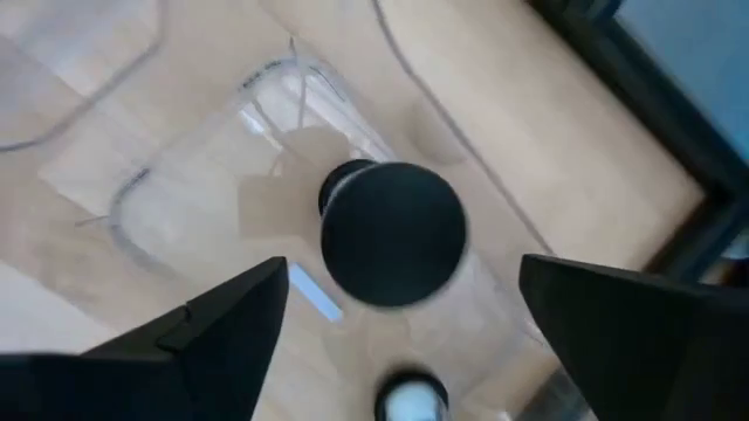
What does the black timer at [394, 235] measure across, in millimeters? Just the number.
45
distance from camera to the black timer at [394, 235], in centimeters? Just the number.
11.7
